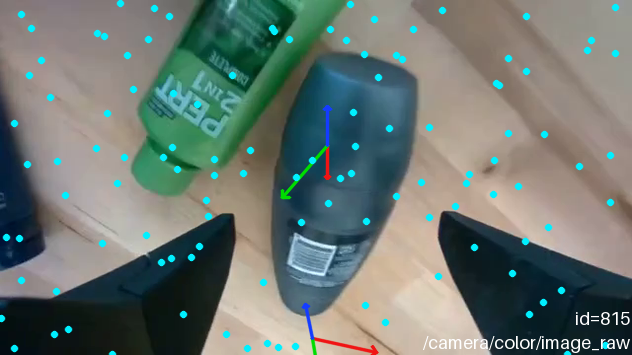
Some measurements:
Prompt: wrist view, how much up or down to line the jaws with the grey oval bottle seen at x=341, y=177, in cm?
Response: up 2 centimeters

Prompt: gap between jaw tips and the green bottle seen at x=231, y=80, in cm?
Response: 6 centimeters

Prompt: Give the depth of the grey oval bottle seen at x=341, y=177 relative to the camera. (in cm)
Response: 11 centimeters

